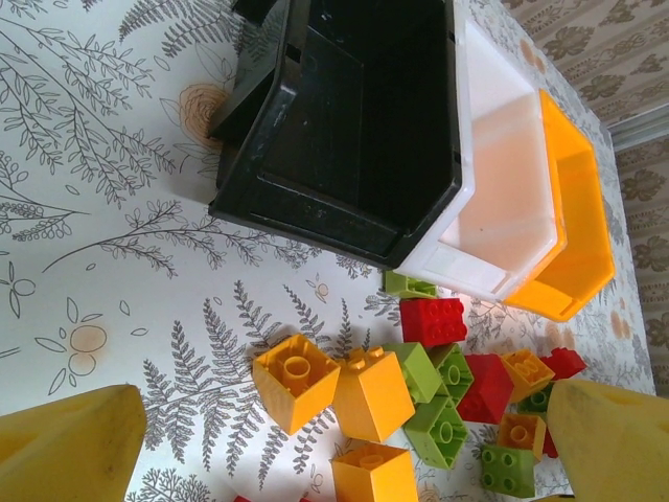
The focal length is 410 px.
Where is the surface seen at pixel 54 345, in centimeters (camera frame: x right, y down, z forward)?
(-11.1, 3.7, 15.7)

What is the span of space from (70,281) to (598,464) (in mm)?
184

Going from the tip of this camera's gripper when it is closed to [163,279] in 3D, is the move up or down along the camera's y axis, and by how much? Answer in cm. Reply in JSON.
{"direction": "up", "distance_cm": 2.1}

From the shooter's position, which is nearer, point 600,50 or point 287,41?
point 287,41

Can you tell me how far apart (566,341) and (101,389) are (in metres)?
0.49

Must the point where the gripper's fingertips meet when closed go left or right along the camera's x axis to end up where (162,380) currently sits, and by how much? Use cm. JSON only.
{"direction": "left", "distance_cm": 8.0}

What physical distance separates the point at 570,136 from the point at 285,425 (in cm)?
36.7

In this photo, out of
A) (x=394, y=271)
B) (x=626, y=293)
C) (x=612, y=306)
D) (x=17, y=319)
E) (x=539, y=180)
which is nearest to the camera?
(x=17, y=319)

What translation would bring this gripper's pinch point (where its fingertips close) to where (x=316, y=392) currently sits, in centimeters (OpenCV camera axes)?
(-1.2, 3.4, 10.4)

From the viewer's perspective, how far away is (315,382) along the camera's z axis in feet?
0.68

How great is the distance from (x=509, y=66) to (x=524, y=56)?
0.31 meters

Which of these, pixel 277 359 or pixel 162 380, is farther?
pixel 277 359

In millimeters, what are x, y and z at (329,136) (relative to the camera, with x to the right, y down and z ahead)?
(-6, -78, 277)

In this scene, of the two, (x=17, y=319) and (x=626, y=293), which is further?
(x=626, y=293)

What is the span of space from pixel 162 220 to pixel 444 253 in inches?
6.62

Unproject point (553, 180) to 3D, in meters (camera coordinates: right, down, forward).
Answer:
(0.169, -0.056, 0.316)

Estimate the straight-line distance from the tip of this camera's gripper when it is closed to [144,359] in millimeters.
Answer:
121

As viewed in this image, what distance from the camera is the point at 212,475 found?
185 millimetres

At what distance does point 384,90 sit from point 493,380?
0.22 m

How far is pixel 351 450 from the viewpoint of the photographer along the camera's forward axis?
0.778ft

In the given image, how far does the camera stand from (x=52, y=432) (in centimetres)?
6.9

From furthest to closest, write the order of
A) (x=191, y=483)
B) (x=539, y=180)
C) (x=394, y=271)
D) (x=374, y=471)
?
(x=539, y=180), (x=394, y=271), (x=374, y=471), (x=191, y=483)

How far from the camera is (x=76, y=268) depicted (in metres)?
0.17

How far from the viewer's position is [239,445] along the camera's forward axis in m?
0.20

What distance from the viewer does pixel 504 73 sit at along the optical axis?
317 millimetres

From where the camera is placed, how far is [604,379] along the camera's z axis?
1.675 feet

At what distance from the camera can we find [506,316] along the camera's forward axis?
0.38 meters
